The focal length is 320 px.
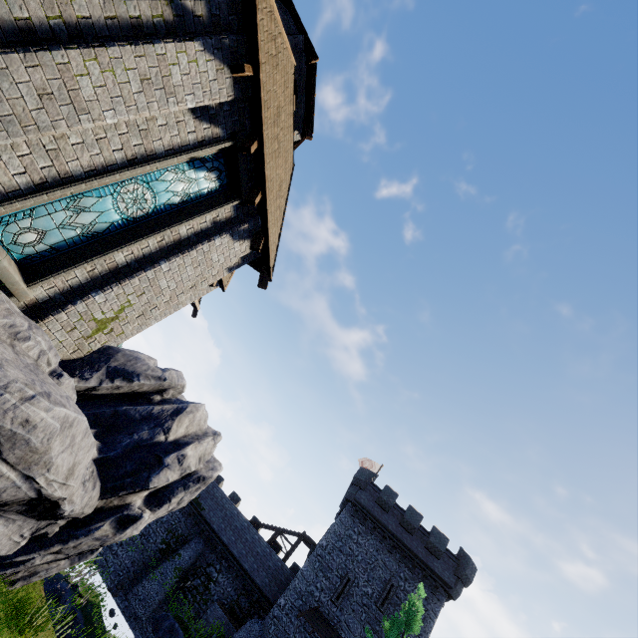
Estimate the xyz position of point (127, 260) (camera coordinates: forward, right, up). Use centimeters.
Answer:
(690, -415, 126)

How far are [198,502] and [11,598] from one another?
2747cm

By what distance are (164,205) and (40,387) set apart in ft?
14.4

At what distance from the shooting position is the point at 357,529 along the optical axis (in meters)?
27.9

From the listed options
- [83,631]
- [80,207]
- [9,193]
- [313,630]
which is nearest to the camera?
[9,193]

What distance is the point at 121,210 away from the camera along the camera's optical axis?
254 inches

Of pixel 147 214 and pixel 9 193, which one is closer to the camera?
pixel 9 193

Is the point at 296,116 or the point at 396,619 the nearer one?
the point at 296,116

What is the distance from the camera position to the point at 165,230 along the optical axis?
7.10m

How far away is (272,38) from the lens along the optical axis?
698 cm

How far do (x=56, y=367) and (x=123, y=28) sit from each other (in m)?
5.82

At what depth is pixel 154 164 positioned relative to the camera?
617cm

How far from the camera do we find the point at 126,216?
259 inches

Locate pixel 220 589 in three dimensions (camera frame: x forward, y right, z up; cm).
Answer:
(2731, -841, -2317)

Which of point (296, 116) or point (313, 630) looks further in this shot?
point (313, 630)

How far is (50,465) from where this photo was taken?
4.46 metres

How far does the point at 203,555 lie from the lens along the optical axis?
28781 millimetres

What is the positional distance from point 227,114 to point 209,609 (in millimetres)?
32931

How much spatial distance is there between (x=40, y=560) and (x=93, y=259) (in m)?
6.28

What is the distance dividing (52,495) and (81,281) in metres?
3.84

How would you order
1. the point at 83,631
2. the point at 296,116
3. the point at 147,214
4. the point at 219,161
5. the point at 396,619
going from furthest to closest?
the point at 83,631 > the point at 396,619 > the point at 296,116 > the point at 219,161 > the point at 147,214

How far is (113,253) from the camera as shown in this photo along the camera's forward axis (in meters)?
6.48

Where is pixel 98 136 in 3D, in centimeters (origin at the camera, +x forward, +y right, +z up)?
(537, -372, 308)
